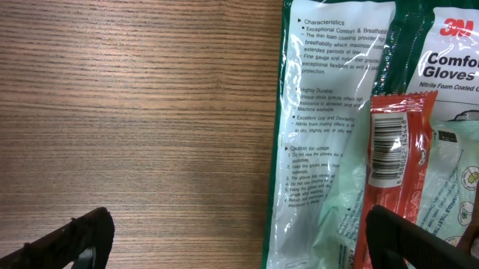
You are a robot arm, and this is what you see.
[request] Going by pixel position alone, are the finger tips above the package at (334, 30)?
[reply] No
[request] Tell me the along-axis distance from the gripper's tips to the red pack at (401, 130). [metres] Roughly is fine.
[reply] 0.02m
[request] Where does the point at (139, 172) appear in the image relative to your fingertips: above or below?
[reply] Above
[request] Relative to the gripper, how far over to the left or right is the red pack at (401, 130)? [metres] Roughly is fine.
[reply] Right: 0.07m
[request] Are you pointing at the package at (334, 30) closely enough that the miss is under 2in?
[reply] No
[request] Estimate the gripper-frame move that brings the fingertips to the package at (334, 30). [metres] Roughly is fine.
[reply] Right: 0.05m, up: 0.07m, forward: 0.06m
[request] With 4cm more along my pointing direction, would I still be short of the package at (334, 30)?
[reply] Yes
